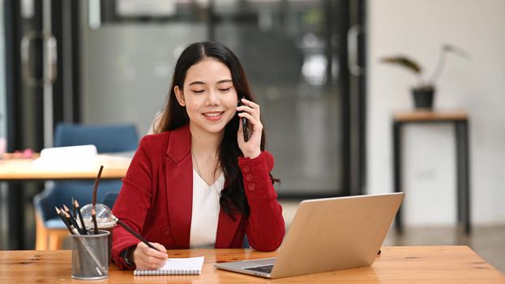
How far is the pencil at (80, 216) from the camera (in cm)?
349.9
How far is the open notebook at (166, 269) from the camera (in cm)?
351.1
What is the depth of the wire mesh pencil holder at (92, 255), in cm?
347.4
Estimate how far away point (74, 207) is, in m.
3.54
